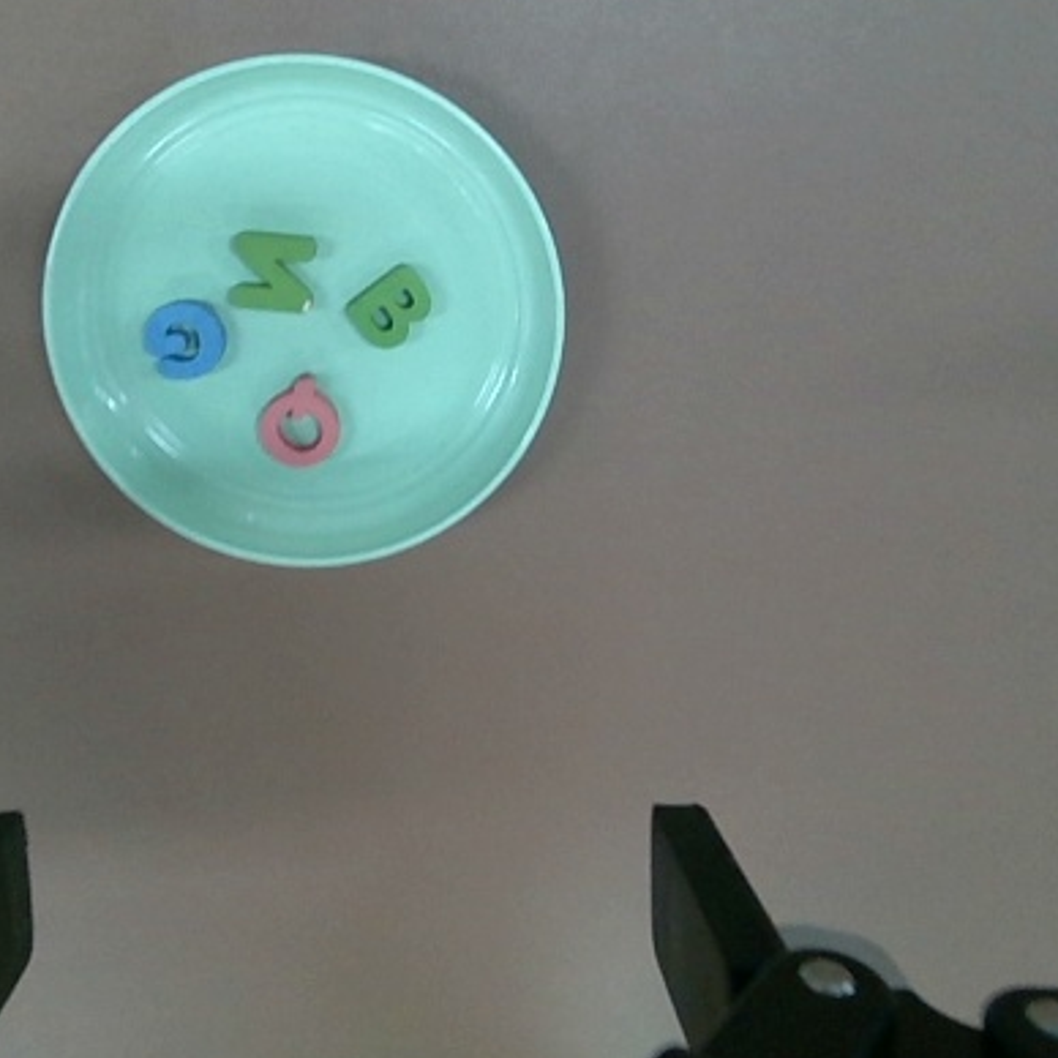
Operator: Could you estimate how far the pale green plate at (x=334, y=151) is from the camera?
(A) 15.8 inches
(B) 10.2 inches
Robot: A
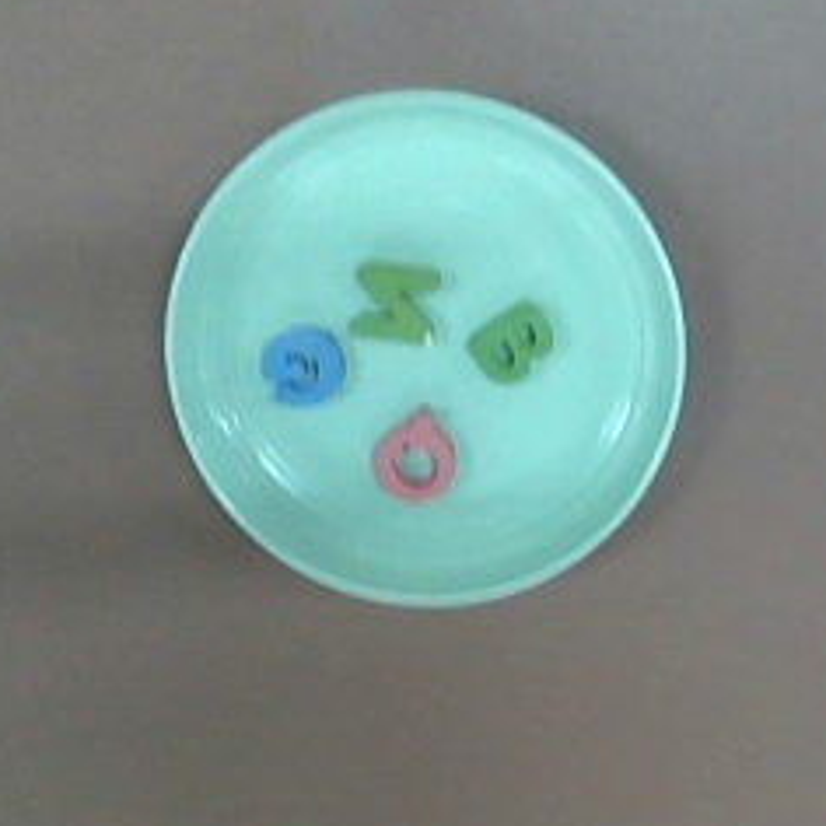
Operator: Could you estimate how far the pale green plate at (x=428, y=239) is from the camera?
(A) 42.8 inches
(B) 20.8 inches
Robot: B
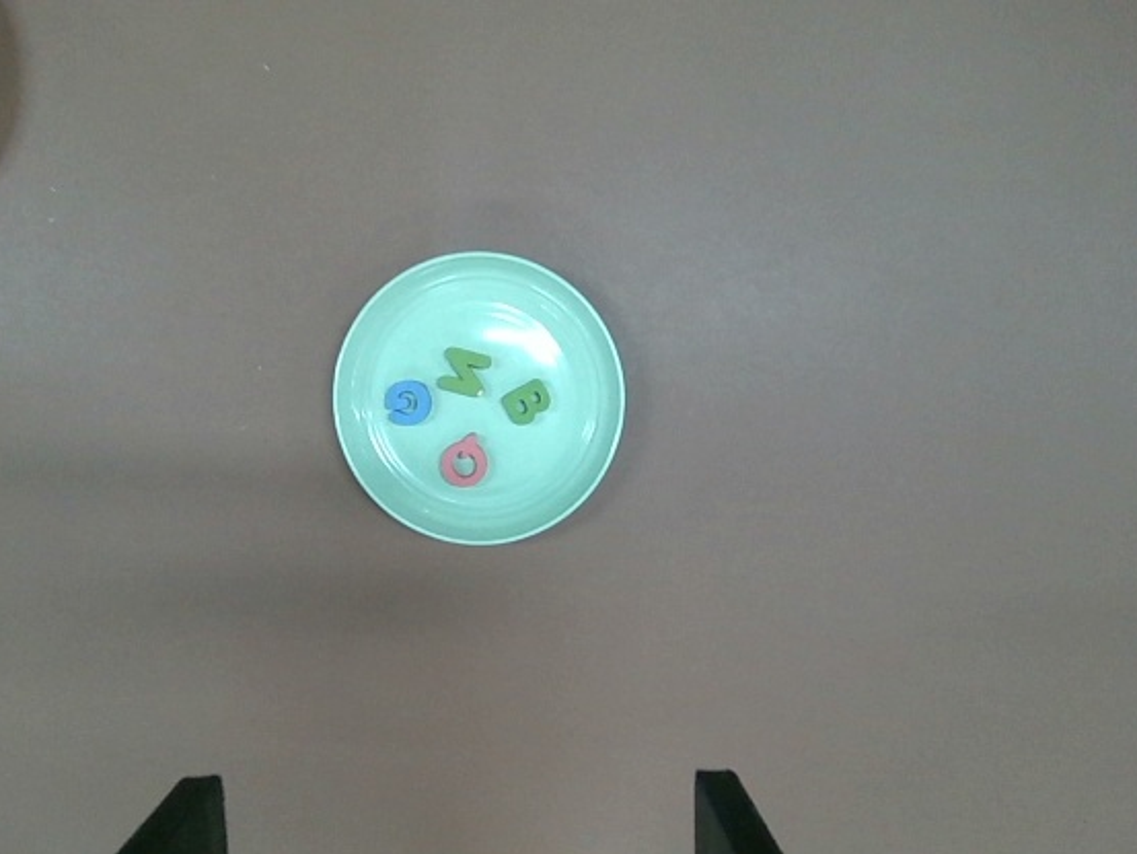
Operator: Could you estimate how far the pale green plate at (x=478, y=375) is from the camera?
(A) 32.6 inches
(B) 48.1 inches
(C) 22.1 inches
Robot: C
